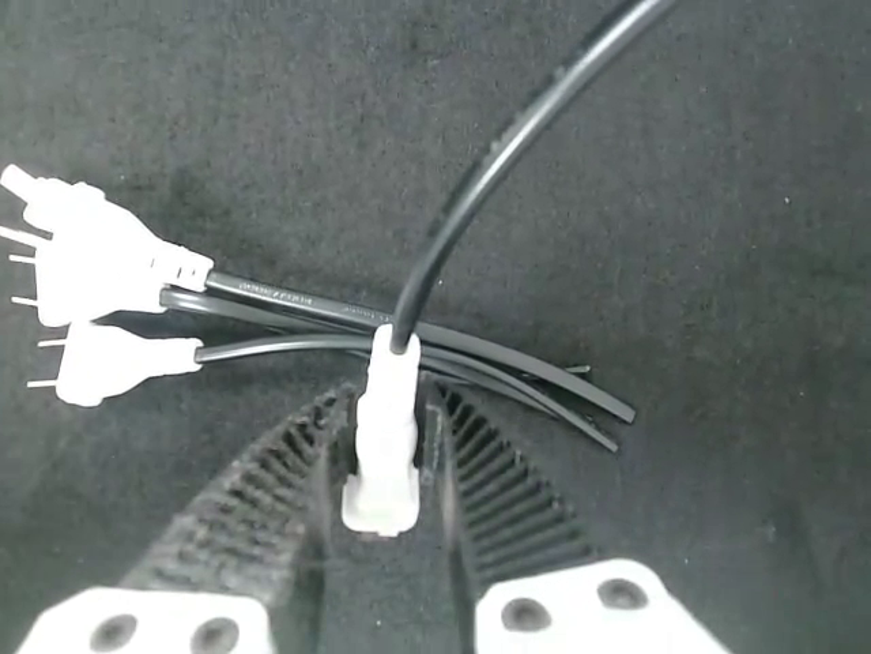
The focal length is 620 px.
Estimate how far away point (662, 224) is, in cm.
18.8
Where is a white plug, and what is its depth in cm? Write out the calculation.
Location: (106, 360)
Opposite edges: (111, 395), (121, 329)
Span in the image = sqrt((121 - 111)^2 + (395 - 329)^2) = 67 px
True span: about 1.9 cm
Distance from the camera = focal length * true span / span in the image = 620 * 1.9 / 67 = 17.6 cm
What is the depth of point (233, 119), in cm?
19.5
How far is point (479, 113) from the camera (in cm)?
19.2
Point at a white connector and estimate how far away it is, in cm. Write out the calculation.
Location: (379, 496)
Opposite edges: (357, 430), (417, 430)
Span in the image = 417 - 357 = 60 px
True span: about 1.2 cm
Distance from the camera = focal length * true span / span in the image = 620 * 1.2 / 60 = 12.4 cm
